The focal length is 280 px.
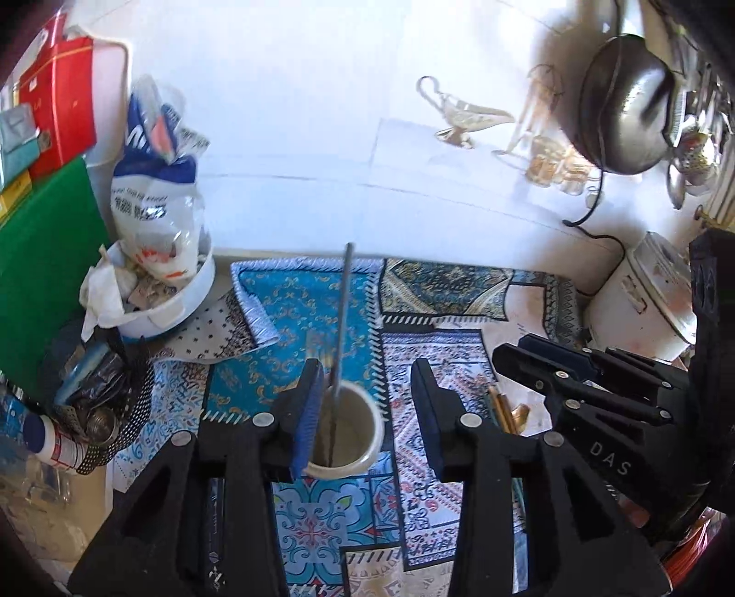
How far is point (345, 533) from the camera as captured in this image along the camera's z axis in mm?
216

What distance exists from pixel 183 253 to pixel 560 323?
0.622 meters

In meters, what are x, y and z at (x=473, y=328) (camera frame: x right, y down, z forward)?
(0.172, 0.052, 0.437)

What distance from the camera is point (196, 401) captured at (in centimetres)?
28.1

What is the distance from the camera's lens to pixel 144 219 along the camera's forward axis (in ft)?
0.712

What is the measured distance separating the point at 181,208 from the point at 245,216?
0.427 feet

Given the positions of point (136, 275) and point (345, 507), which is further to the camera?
point (136, 275)

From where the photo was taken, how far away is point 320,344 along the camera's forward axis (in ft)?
1.226

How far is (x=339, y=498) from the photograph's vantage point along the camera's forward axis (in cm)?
24.2

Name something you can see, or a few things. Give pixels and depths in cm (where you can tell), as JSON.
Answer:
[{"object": "green board", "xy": [51, 271]}, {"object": "patterned cloth", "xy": [322, 317], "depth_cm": 40.4}, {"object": "white cup", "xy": [343, 434], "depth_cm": 24.3}]

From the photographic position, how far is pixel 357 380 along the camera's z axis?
1.139 feet

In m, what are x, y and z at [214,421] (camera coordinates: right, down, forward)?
(-0.180, 0.146, 0.271)

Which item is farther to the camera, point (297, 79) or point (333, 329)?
point (333, 329)

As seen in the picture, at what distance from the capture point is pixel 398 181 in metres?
0.343

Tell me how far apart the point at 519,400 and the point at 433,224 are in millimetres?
293

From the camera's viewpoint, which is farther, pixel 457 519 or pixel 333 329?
pixel 333 329

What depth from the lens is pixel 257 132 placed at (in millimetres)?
279

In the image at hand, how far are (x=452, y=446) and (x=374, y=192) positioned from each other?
33.8 cm
